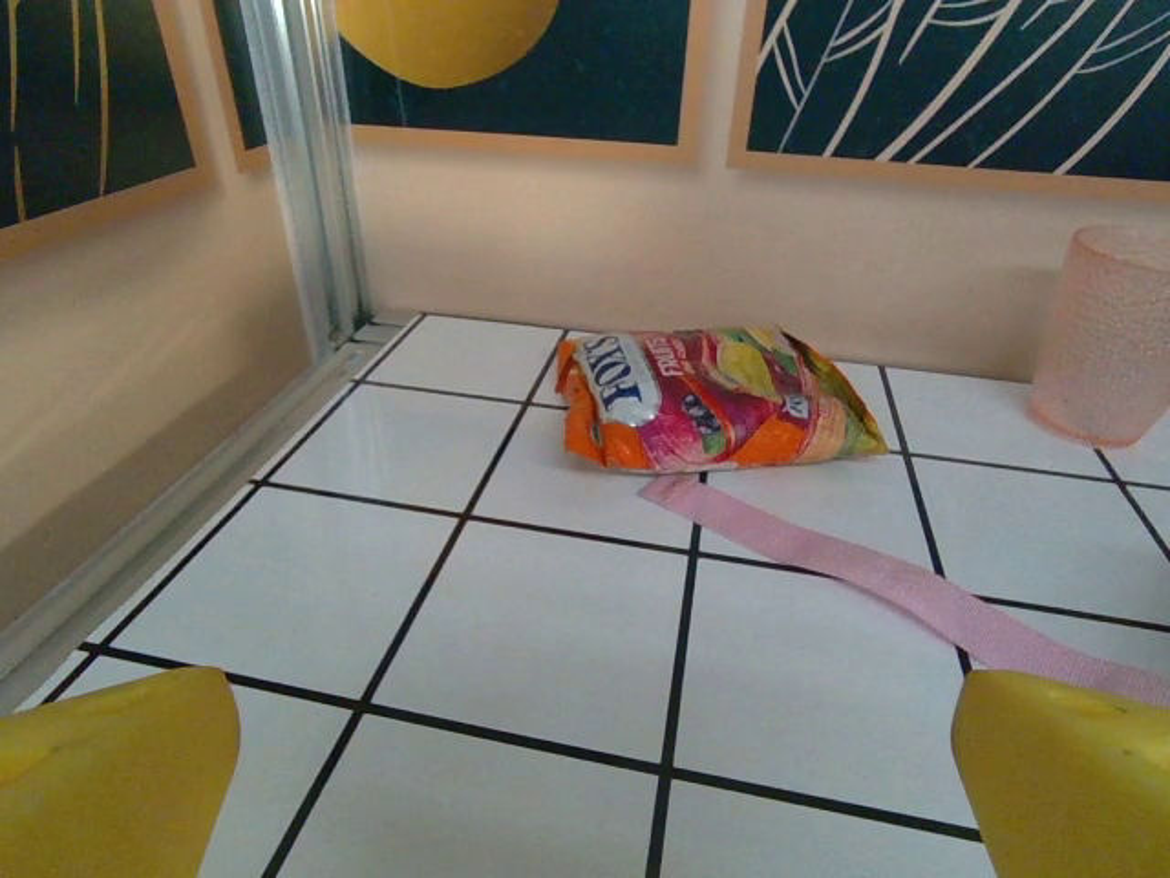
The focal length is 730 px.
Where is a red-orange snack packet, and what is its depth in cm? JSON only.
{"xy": [717, 399], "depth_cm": 34.0}
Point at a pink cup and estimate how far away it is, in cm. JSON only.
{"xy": [1105, 331], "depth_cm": 34.3}
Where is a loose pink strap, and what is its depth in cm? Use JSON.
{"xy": [860, 571], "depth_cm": 29.2}
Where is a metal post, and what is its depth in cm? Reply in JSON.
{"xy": [311, 165], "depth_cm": 46.8}
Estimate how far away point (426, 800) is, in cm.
20.8
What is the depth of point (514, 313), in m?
0.518
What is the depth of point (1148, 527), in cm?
32.0
